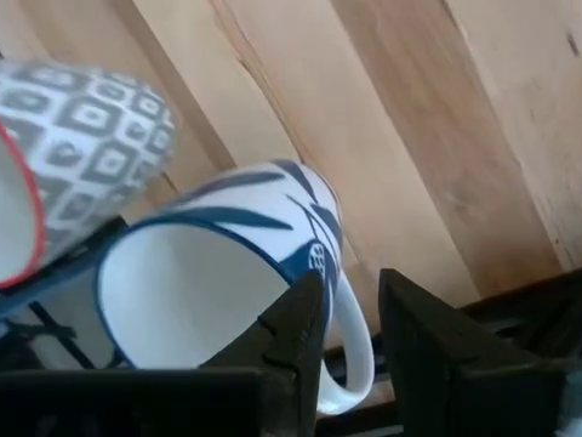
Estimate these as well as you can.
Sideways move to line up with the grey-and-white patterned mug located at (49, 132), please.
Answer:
Roughly 104 millimetres left for the grey-and-white patterned mug located at (49, 132).
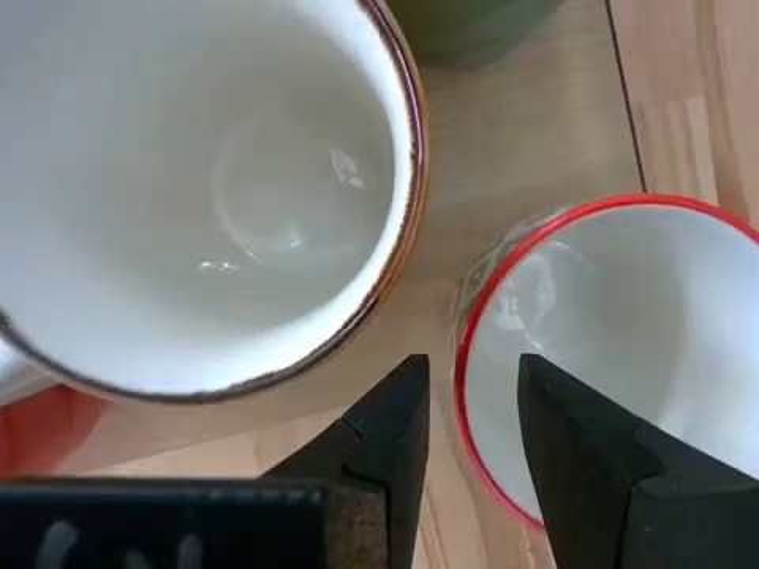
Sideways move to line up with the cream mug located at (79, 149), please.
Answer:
Roughly 92 millimetres left for the cream mug located at (79, 149).
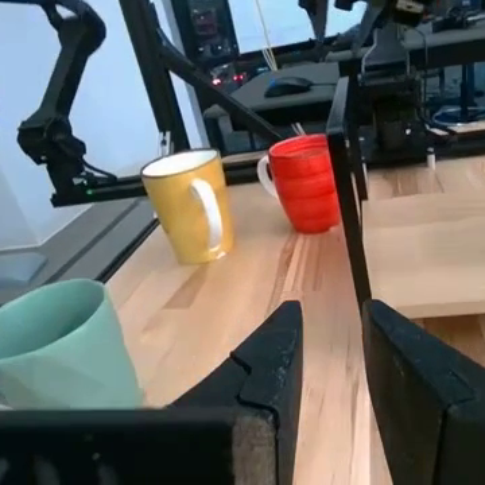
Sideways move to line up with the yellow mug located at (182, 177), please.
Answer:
Roughly 129 millimetres left for the yellow mug located at (182, 177).
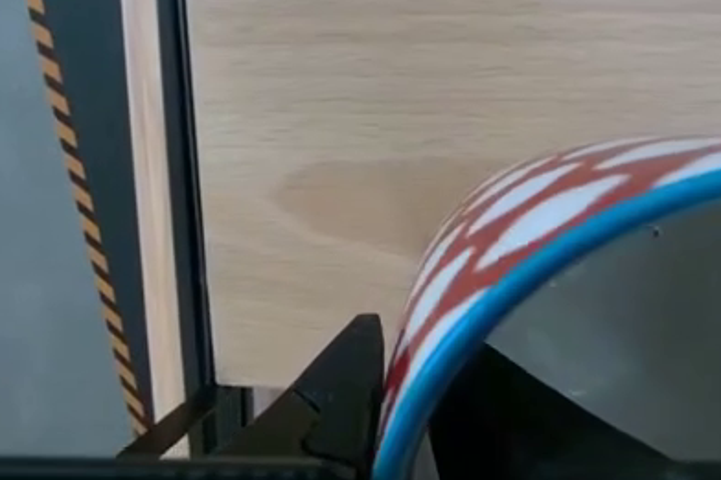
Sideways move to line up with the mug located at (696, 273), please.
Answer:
Roughly 76 millimetres right for the mug located at (696, 273).
